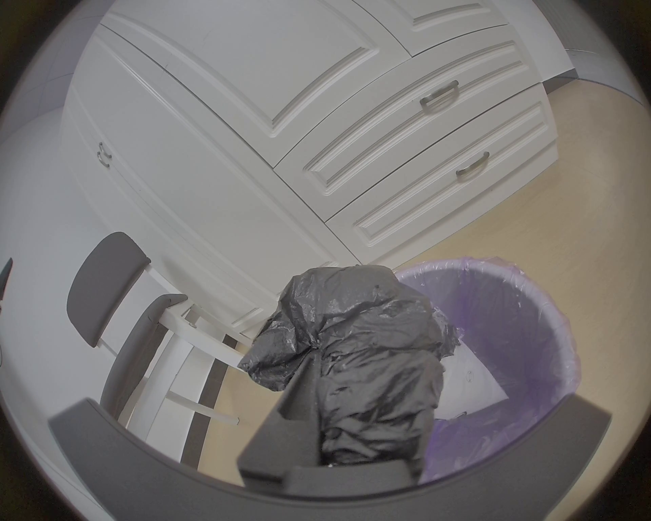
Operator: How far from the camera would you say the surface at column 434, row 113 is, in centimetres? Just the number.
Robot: 26.7
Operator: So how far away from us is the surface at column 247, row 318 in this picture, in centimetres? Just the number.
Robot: 76.2
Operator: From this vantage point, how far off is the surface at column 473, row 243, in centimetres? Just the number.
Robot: 38.2
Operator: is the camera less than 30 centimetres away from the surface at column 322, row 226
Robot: No
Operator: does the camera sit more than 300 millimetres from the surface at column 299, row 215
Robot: Yes
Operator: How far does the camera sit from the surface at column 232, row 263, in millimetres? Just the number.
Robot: 558
